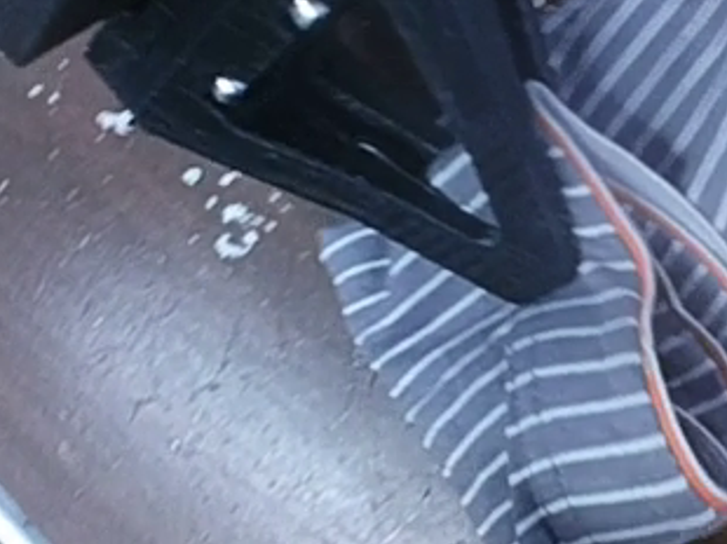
Along the viewing direction, how far away is the spot at pixel (528, 289)?
That's 0.138 m.
Give an estimate of the distance between the spot at pixel (132, 207) and the spot at pixel (528, 289).
Best guess: 0.108 m.
How far away does the spot at pixel (341, 317) sit from the point where this was shot?
0.176 m, roughly.
What is the distance between the camera and the spot at pixel (71, 484)?
The spot at pixel (71, 484) sits about 0.195 m away.
